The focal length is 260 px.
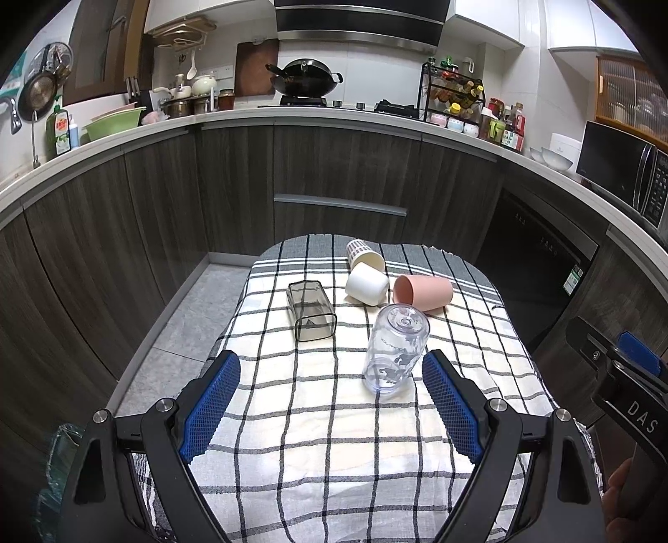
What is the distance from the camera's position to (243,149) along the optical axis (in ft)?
3.036

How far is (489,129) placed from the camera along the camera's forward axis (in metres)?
0.886

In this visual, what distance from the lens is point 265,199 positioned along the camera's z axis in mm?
1064

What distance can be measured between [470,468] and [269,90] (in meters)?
1.753

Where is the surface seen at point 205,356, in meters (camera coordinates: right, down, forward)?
(-0.484, 0.281, 0.877)

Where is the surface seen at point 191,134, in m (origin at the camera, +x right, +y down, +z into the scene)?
(-0.604, -0.642, 0.849)

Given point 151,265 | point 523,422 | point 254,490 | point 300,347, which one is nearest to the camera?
point 523,422

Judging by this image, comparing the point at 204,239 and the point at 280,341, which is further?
the point at 204,239

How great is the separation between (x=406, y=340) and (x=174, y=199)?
3.346 ft

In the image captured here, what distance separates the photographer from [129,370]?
0.679m

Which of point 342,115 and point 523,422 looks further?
point 342,115

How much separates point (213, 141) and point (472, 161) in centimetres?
109.8

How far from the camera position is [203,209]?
3.639 ft

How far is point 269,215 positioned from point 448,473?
1119mm

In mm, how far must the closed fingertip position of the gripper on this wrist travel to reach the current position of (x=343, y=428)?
216

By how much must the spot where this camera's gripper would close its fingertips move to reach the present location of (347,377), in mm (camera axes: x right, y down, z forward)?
(24, 100, 220)

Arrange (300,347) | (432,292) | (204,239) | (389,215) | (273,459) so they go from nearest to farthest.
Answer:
(273,459)
(300,347)
(432,292)
(389,215)
(204,239)

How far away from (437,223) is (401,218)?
0.568 ft

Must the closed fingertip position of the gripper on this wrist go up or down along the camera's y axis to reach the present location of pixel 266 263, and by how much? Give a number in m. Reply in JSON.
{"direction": "up", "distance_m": 0.078}

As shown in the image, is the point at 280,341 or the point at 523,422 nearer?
the point at 523,422

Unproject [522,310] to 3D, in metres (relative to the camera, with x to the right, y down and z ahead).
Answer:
(0.675, 0.097, 0.722)

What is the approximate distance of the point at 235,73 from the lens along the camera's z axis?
1084 mm

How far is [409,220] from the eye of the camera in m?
1.066

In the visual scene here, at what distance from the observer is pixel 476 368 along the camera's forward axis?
367mm

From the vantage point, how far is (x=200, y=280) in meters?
1.210

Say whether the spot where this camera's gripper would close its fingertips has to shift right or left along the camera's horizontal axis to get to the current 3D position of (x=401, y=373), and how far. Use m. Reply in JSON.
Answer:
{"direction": "right", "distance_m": 0.086}

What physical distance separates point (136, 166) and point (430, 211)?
1.156 meters
